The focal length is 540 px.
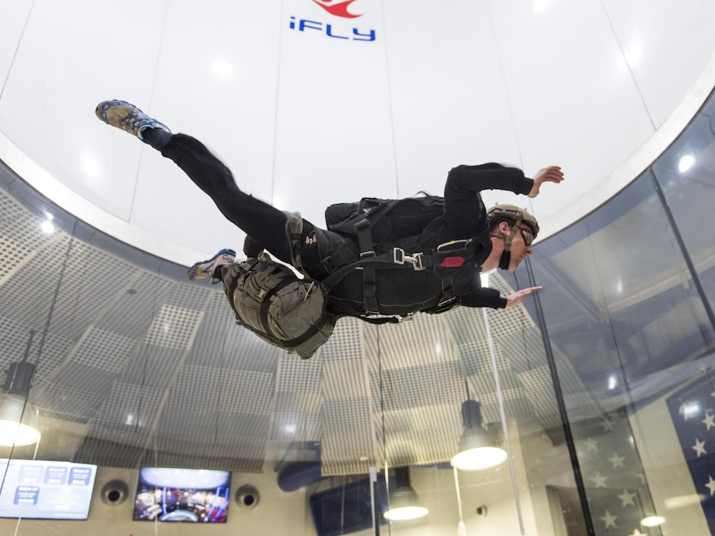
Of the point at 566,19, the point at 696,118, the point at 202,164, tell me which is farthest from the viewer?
the point at 566,19

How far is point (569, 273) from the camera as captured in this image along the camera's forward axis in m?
3.50

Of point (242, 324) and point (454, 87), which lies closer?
point (242, 324)

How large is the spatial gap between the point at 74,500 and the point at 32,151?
2.34m

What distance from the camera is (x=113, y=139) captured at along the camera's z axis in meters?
3.40

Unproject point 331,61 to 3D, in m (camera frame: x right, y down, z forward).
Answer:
(-0.19, -1.51, 3.98)

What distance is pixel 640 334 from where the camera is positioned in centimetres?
310

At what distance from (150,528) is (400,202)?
3376 mm

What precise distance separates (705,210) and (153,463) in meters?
3.95

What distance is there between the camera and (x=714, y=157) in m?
2.63

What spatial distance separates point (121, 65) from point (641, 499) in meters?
3.97

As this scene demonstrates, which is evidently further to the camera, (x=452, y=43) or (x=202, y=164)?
(x=452, y=43)

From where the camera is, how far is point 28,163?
291 centimetres

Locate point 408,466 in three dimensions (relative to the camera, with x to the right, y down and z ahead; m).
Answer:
(0.40, 1.56, 4.27)

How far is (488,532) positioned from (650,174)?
103 inches

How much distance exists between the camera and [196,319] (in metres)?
3.77

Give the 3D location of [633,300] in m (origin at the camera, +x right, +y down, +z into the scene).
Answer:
(1.61, 0.19, 3.16)

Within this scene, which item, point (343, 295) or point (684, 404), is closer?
point (343, 295)

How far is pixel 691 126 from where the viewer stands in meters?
2.79

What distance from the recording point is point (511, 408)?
12.5 ft

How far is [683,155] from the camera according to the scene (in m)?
2.82

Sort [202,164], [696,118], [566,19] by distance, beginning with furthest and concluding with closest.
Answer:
[566,19] > [696,118] > [202,164]

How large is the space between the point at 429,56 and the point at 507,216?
2398 millimetres
